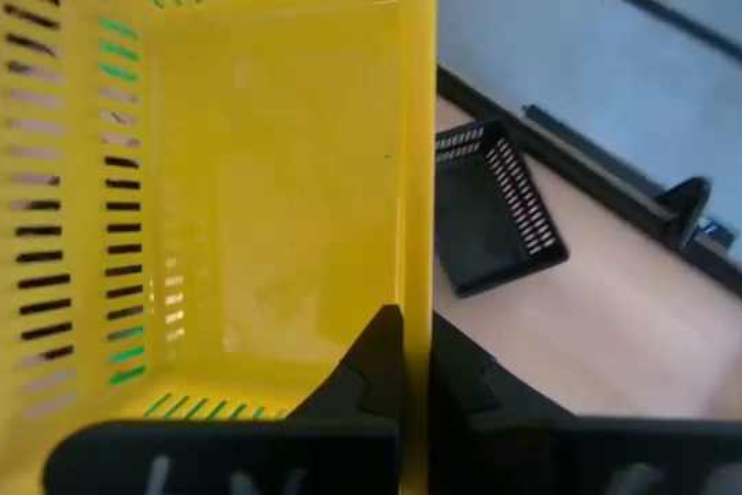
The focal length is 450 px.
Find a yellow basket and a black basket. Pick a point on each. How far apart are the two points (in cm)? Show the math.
Yellow basket: pixel (190, 136), depth ≈ 19.2 cm
Black basket: pixel (498, 239), depth ≈ 45.5 cm
Difference in the image plane ≈ 21.6 cm
Depth difference = 45.5 − 19.2 = 26.3 cm
Distance = √(difference in the image plane² + depth difference²) = √(21.6² + 26.3²) = 34.0 cm
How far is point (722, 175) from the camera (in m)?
1.30
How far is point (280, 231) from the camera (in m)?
0.18
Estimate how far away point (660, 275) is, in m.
0.45
